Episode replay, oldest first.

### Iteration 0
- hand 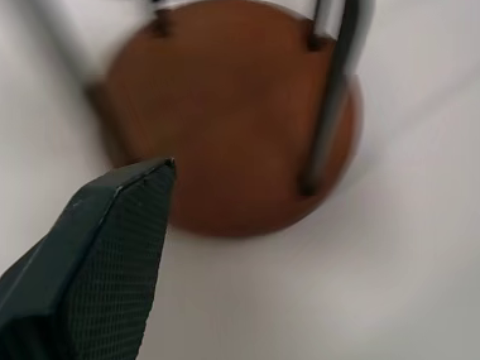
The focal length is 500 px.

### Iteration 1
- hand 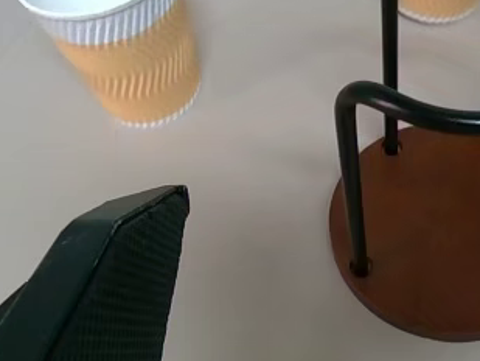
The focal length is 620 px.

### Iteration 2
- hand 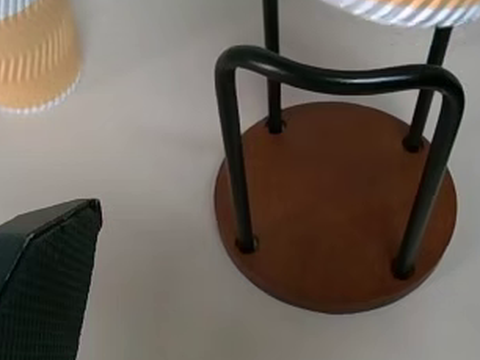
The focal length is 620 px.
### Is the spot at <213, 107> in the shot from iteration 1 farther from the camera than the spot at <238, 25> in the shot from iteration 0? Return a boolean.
True

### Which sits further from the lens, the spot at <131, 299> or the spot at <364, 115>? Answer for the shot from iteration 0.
spot at <364, 115>

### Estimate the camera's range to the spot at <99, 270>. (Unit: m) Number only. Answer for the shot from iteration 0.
0.070

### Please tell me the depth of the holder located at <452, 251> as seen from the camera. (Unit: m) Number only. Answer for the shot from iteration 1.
0.249

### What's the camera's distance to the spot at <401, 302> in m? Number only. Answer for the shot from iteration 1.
0.242

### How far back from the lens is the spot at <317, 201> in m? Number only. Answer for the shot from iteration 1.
0.284

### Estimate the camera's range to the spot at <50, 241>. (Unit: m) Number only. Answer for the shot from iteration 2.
0.082

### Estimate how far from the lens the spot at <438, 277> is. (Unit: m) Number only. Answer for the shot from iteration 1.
0.244

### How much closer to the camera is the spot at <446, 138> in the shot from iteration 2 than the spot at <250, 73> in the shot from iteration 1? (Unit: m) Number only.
0.153

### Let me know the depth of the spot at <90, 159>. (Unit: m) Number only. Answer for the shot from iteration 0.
0.205

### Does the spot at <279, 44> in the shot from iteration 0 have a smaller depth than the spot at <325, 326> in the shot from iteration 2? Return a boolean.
True

